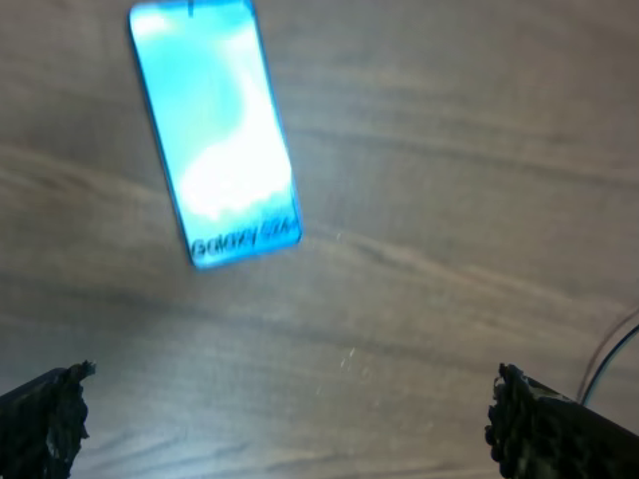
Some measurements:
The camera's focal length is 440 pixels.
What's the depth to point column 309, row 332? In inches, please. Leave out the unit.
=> 12.2
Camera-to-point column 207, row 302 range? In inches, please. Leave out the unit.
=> 11.2
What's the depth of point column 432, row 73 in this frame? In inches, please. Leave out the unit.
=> 12.4
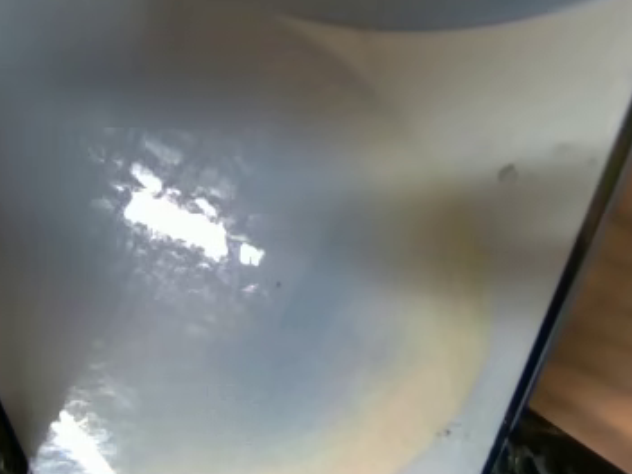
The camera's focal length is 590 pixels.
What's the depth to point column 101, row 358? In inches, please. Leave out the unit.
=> 3.4
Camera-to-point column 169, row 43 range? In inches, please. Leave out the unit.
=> 2.4
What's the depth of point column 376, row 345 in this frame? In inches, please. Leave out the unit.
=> 3.4
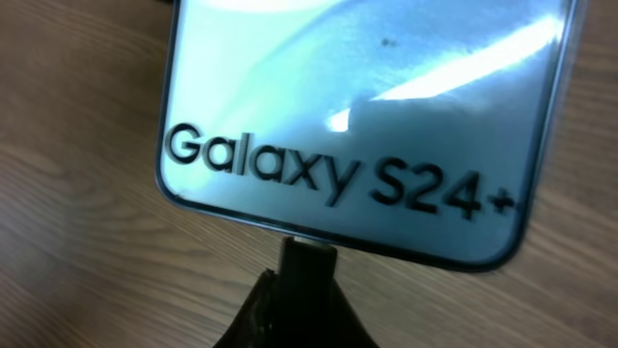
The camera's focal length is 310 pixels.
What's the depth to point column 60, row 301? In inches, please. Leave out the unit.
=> 11.8
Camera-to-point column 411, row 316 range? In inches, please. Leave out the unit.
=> 9.3
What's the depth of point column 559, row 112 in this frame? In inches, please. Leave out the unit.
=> 9.4
